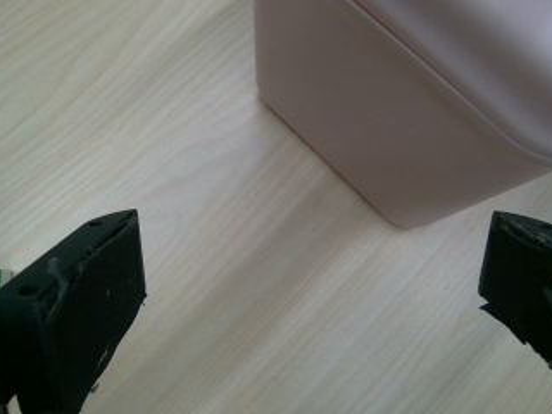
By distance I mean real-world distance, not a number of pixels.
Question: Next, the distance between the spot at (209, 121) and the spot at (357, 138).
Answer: About 109 millimeters.

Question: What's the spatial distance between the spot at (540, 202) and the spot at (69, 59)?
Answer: roughly 332 millimeters

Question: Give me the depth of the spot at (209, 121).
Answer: 249 millimeters.

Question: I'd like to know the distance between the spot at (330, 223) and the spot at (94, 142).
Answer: Around 161 millimeters, point to point.

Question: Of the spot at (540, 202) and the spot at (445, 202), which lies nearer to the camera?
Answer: The spot at (445, 202) is closest.

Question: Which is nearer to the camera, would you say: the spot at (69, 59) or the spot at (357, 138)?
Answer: The spot at (357, 138) is nearer.

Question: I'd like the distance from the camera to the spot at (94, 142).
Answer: 242 millimeters, roughly.

